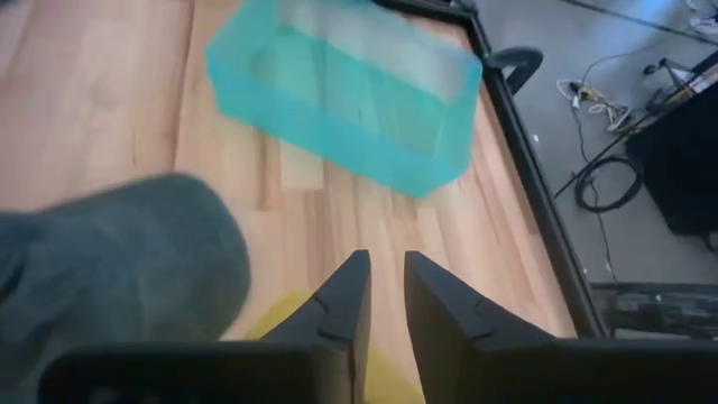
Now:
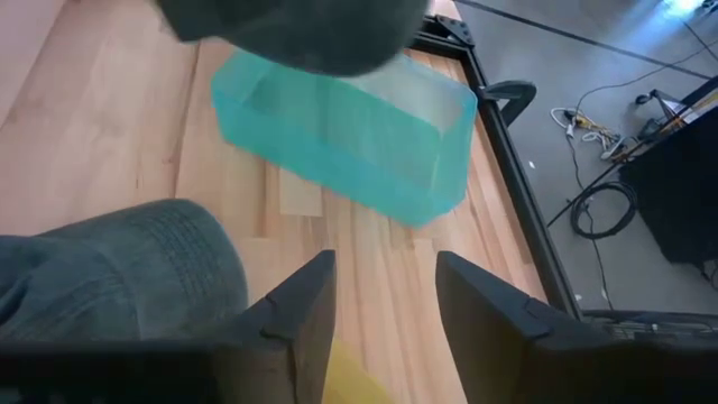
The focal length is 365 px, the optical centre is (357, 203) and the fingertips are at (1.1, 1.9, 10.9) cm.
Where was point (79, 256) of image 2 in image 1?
[78, 233]
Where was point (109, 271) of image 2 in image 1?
[111, 248]
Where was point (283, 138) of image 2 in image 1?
[282, 109]
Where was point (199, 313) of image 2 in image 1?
[203, 289]
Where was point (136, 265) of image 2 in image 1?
[138, 242]
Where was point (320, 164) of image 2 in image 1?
[322, 135]
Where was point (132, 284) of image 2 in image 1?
[136, 262]
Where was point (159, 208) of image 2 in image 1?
[162, 186]
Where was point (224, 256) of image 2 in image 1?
[227, 231]
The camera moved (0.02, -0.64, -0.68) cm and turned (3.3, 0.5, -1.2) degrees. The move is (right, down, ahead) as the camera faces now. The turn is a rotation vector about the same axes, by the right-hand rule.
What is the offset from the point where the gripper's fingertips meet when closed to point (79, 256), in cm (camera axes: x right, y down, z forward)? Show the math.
In image 1: (78, 233)
Lens distortion: small, but the shift is too small to rely on once the turn is undone
Estimated depth ~ 22.7 cm
Right of the camera ~ -17.5 cm
Down from the camera ~ 3.3 cm
Offset = (right, down, depth) - fingertips = (-17.5, 3.3, 22.7) - (1.1, 1.9, 10.9) = (-18.6, 1.4, 11.8) cm
Between the fingers? no
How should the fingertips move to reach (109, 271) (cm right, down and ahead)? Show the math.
In image 1: (111, 248)
Lens distortion: small
Without the rotation = (111, 248) rotated by (-3.3, -0.5, 1.2) degrees = (103, 265)
Parallax in x = 103 - 109 = -6 px, too small to triangulate
Estimated depth ~ 23.0 cm
Right of the camera ~ -15.8 cm
Down from the camera ~ 4.3 cm
Offset = (right, down, depth) - fingertips = (-15.8, 4.3, 23.0) - (1.1, 1.9, 10.9) = (-16.9, 2.4, 12.1) cm
Between the fingers? no
